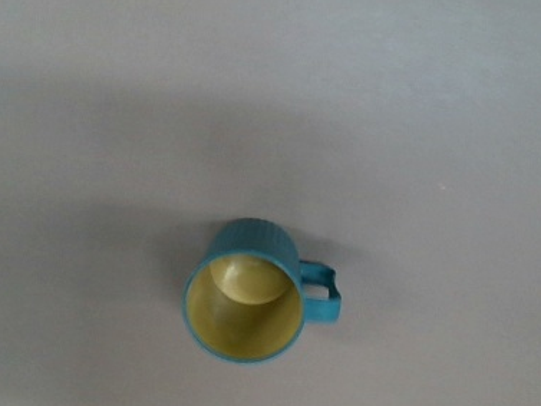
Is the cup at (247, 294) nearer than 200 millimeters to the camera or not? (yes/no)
no
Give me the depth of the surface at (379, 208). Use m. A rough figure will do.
0.44 meters
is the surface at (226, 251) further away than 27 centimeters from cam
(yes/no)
yes
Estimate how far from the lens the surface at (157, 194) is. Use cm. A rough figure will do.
45 centimeters
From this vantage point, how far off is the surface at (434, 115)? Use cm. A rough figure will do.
43 centimeters
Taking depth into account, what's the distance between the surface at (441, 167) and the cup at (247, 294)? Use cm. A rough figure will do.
19 centimeters
